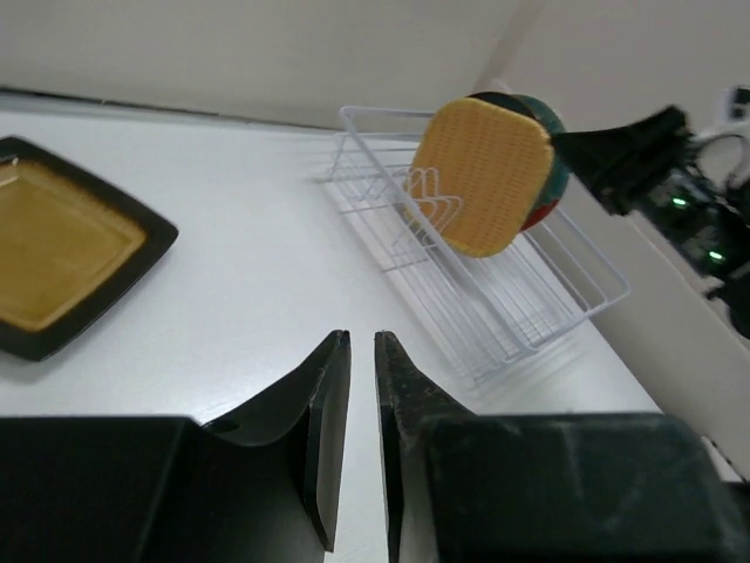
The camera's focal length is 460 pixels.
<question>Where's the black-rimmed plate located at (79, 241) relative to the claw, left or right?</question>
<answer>Left.</answer>
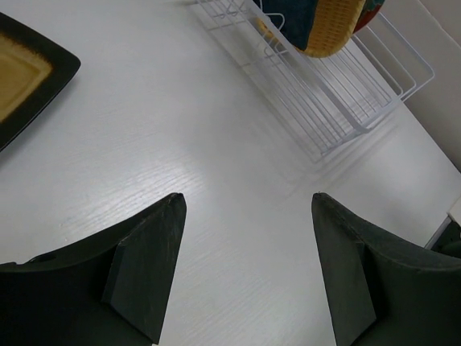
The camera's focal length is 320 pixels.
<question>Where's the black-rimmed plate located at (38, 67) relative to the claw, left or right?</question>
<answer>Left.</answer>
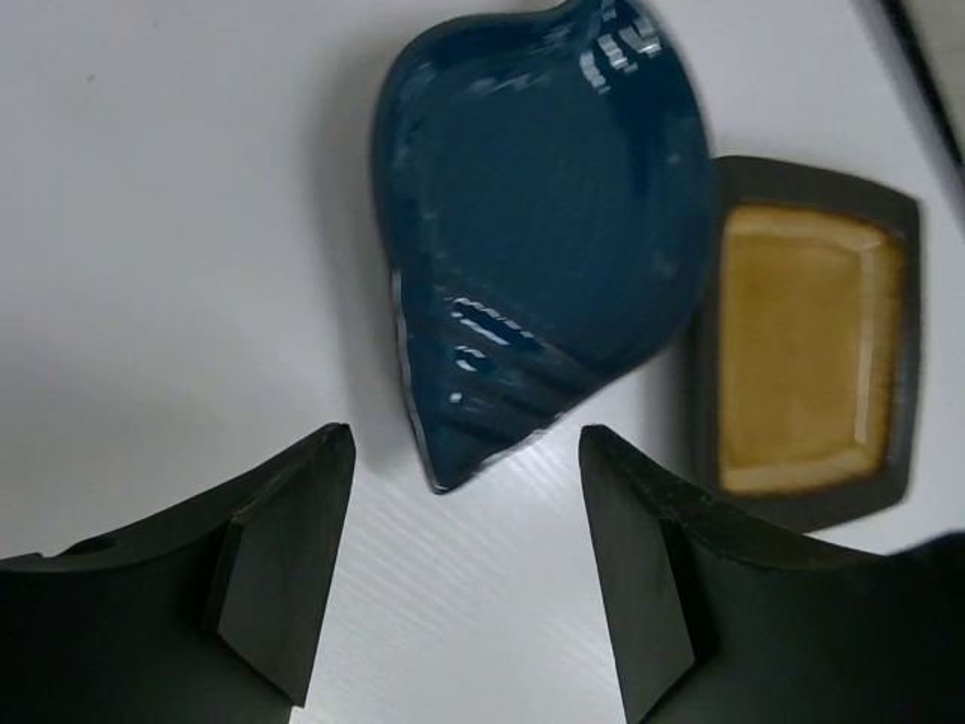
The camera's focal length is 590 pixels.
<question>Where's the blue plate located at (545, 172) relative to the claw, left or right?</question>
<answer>Right.</answer>
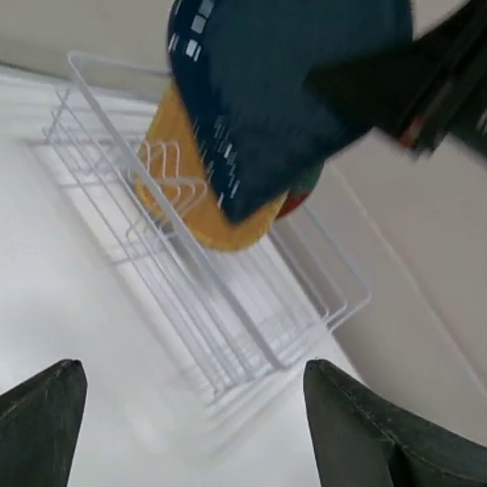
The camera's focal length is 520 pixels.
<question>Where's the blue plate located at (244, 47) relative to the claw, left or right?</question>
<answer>Right.</answer>
